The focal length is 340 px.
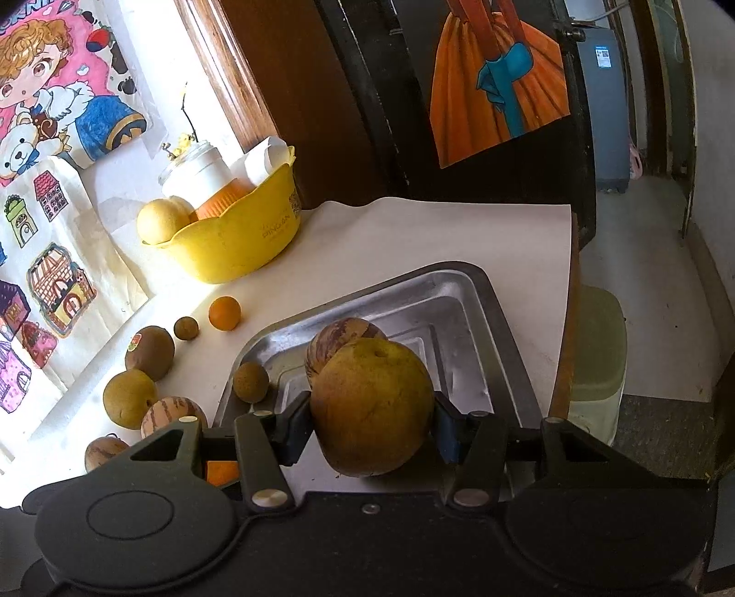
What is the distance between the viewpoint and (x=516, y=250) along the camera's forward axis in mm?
263

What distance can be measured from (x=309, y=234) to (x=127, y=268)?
0.852 feet

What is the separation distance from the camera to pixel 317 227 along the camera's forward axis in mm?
420

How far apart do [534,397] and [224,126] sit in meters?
0.504

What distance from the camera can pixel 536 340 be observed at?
19.6cm

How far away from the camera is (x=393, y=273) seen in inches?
11.63

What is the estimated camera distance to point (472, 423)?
94 mm

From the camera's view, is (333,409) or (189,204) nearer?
(333,409)

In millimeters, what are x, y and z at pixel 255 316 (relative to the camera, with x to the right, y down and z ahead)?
(-112, 0, 321)

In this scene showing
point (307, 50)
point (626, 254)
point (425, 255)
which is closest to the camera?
point (425, 255)

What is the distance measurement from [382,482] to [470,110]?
0.754m

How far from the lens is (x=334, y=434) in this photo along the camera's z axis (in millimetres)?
112

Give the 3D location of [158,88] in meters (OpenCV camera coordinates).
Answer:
(-0.314, -0.338, 0.350)

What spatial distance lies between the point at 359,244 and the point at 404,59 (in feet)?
1.473

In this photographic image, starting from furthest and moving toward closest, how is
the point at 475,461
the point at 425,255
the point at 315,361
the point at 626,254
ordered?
the point at 626,254 > the point at 425,255 > the point at 315,361 > the point at 475,461

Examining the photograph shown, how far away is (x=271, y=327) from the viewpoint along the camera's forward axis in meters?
0.273

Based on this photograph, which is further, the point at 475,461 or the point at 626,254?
the point at 626,254

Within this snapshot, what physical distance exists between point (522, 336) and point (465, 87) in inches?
25.88

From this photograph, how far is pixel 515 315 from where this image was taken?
0.706 feet

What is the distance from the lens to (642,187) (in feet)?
4.267

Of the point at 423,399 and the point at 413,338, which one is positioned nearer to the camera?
the point at 423,399

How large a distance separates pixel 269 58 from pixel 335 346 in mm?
442

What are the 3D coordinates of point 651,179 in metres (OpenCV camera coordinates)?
(1.579, -0.769, 1.325)
